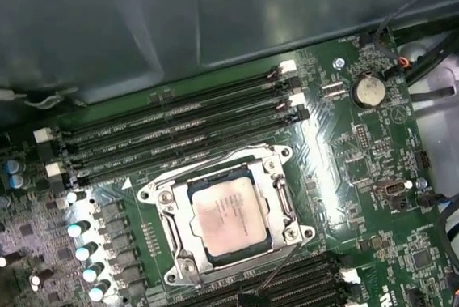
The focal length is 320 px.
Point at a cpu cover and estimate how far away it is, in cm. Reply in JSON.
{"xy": [277, 195], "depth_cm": 20.5}
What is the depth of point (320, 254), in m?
0.21
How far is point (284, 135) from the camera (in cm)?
21.1
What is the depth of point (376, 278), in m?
0.22
